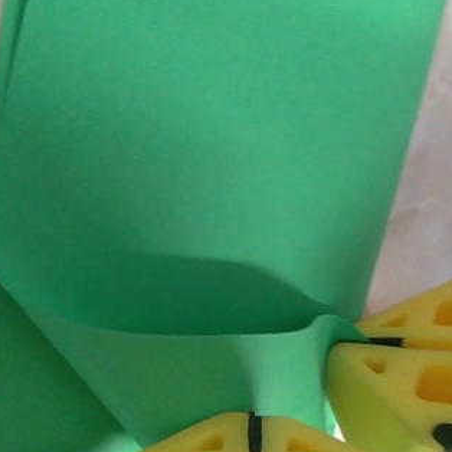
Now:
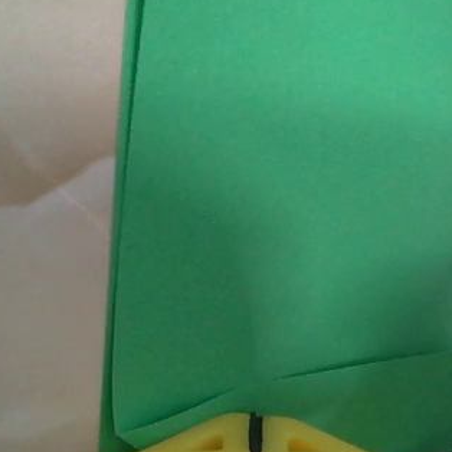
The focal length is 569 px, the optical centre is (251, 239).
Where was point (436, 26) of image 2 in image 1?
[320, 2]
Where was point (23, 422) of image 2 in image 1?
out of view
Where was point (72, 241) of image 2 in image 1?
out of view
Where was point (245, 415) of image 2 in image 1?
on the gripper
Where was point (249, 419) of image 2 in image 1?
on the gripper
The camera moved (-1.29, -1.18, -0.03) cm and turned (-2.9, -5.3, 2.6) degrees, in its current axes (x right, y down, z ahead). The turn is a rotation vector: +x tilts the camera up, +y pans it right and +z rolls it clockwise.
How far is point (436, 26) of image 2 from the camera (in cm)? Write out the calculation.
In image 1: (320, 2)
Lens distortion: small
Without the rotation = (320, 2) rotated by (2.9, 5.3, -2.6) degrees = (364, -41)
Parallax in x = 364 - 436 = -72 px
Pixels from centre = 364 - 251 = 113 px
Depth = (focal length * move right - pixels from centre * move ahead) / parallax = (569 * (-1.29) - 113 * (-0.03)) / (-72) = (-734.01 - (-3.39)) / (-72) = -730.62 / (-72) = 10.1 cm
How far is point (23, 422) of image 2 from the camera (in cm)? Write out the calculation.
In image 1: out of view, so can't triangulate
Depth ~ 6.9 cm
